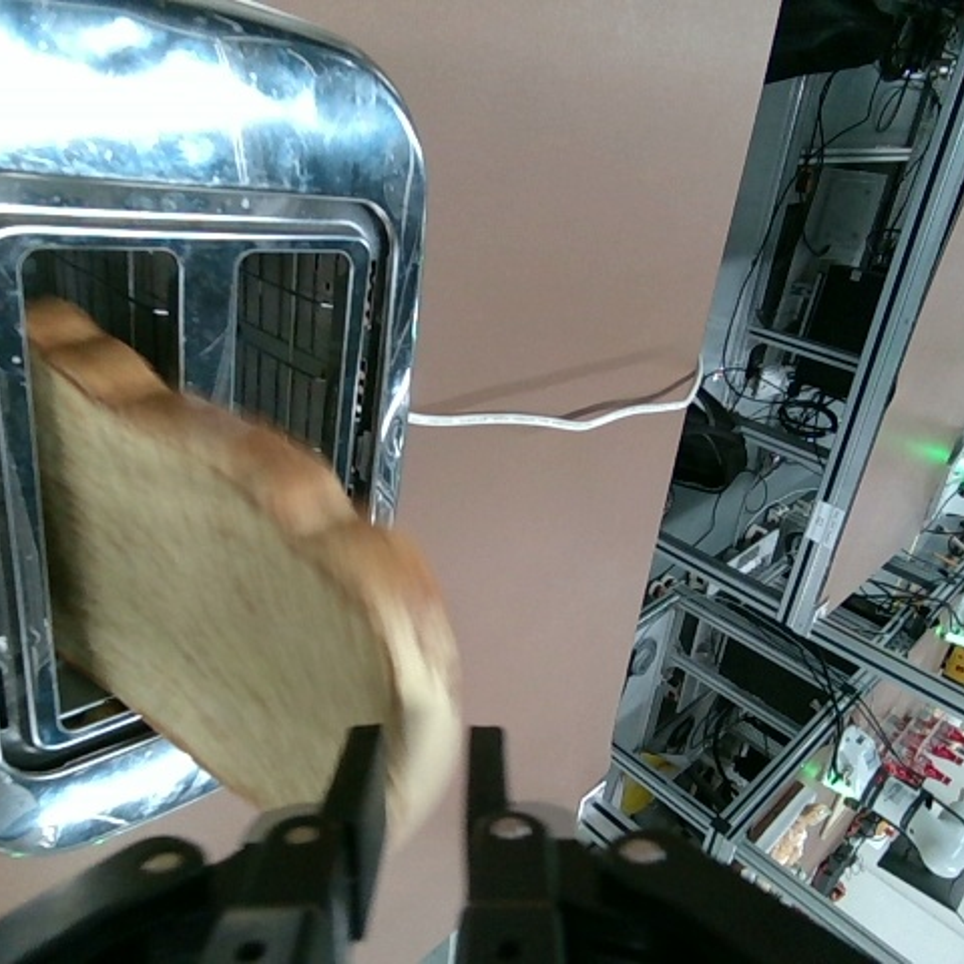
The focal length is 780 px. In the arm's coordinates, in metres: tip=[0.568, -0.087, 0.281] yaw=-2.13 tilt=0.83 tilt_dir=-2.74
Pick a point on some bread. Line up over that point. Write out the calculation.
Bread: at (213, 603)
Going straight down, the gripper lands at: (405, 746)
Offset right in the picture ≈ -0.015 m
Offset up in the picture ≈ 0.014 m
Picture right, in the arm's axes = (cos(yaw), sin(yaw)) = (cos(-2.13), sin(-2.13)) = (-0.531, -0.848)
Picture up, in the arm's axes = (-sin(yaw), cos(yaw)) = (0.848, -0.531)
Move = offset right × picture right + offset up × picture up = -0.015 × (-0.531, -0.848) + 0.014 × (0.848, -0.531) = (0.020, 0.005) m
New position = tip + move = (0.568, -0.087) + (0.020, 0.005) = (0.588, -0.082) m
Length of the move = √(0.020² + 0.005²) = 0.021 m
Lined up to begin with (within 0.02 m)? 0.021 ≥ 0.02, so no
